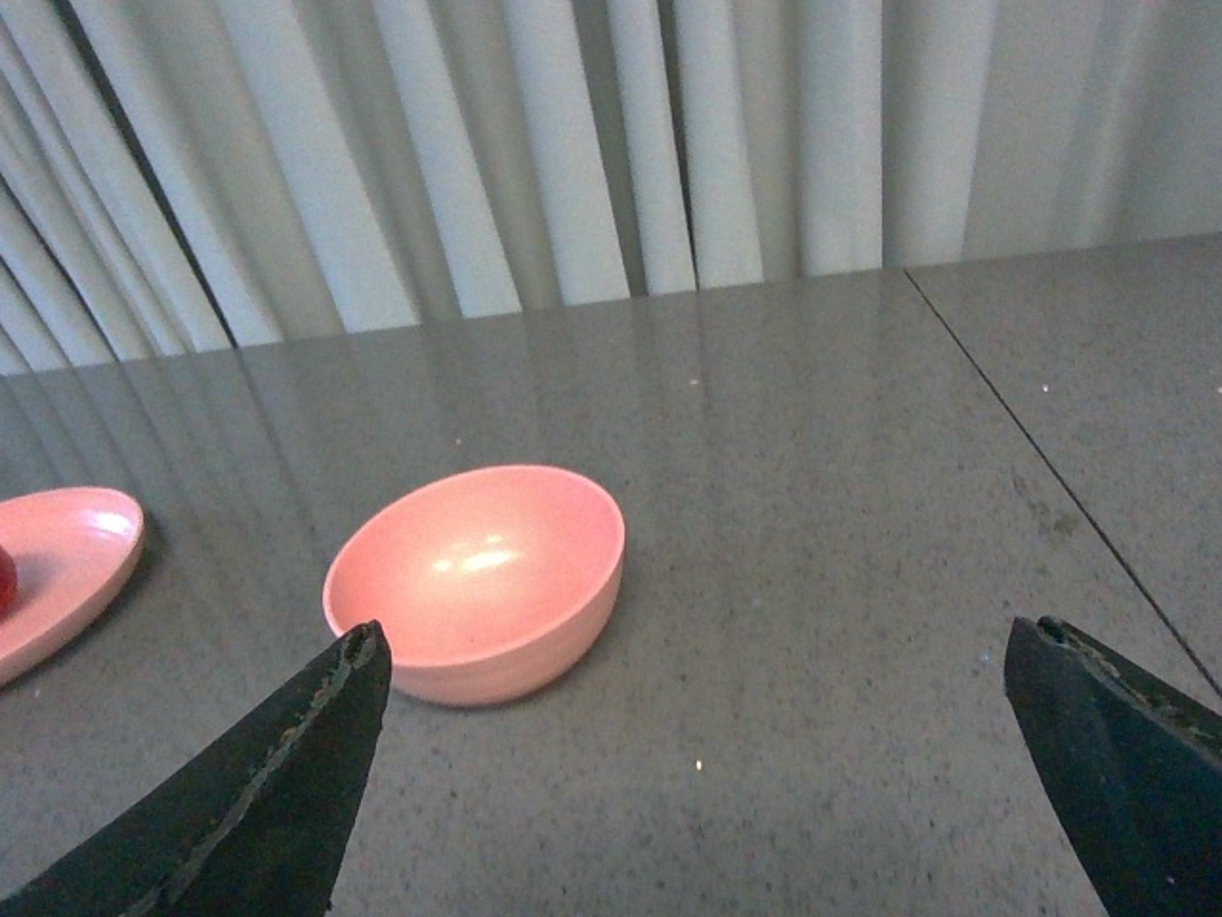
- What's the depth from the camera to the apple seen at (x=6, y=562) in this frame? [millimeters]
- Approximately 432 millimeters
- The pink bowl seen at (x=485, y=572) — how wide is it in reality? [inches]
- Approximately 5 inches
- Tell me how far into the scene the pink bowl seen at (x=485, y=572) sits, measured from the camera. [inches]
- Approximately 16 inches
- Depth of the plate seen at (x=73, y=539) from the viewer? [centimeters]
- Approximately 49 centimeters
